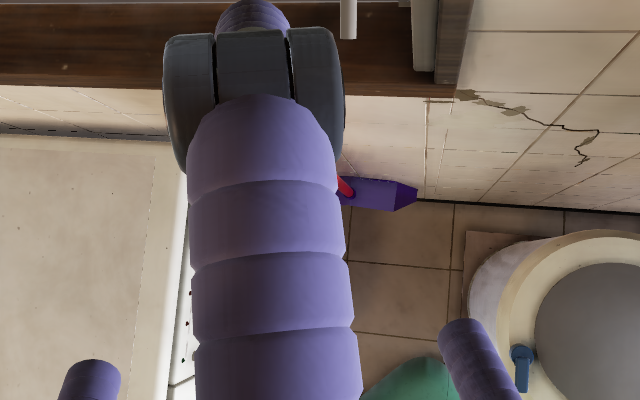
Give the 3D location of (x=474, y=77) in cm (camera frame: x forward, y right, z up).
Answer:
(51.0, 14.9, 11.8)

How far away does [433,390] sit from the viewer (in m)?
1.31

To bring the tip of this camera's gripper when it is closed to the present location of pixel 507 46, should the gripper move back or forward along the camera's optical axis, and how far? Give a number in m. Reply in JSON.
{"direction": "forward", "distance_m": 0.301}

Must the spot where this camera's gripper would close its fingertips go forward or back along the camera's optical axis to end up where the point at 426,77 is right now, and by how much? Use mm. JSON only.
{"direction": "forward", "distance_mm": 375}

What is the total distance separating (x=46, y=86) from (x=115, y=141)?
0.26 m

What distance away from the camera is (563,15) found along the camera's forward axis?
37.1 centimetres

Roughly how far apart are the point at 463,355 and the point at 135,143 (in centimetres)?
83.0

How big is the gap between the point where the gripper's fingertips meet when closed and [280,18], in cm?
6.4

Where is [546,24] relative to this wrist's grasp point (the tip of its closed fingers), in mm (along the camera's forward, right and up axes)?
(256, 176, 145)

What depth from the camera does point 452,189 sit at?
1309mm

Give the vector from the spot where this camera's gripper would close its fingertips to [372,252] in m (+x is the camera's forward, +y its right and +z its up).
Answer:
(1.441, 0.167, -0.138)

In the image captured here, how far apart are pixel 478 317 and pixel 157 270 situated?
74.6cm

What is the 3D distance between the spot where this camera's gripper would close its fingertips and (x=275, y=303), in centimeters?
9.2

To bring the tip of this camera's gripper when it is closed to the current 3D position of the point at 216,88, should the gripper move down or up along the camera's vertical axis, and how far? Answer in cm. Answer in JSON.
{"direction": "up", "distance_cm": 2.7}

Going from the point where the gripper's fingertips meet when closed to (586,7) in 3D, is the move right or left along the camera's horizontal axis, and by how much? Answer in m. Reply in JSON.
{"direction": "right", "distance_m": 0.191}

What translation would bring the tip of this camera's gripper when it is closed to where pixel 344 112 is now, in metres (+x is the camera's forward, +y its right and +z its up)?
(-0.080, 0.013, 0.026)

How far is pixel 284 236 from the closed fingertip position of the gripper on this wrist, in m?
0.09

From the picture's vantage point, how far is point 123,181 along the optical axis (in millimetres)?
875

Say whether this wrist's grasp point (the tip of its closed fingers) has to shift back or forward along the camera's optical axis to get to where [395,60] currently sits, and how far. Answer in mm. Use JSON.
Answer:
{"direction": "forward", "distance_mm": 383}

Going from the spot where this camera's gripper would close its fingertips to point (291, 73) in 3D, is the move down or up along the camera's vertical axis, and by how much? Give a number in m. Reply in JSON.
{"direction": "up", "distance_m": 0.029}
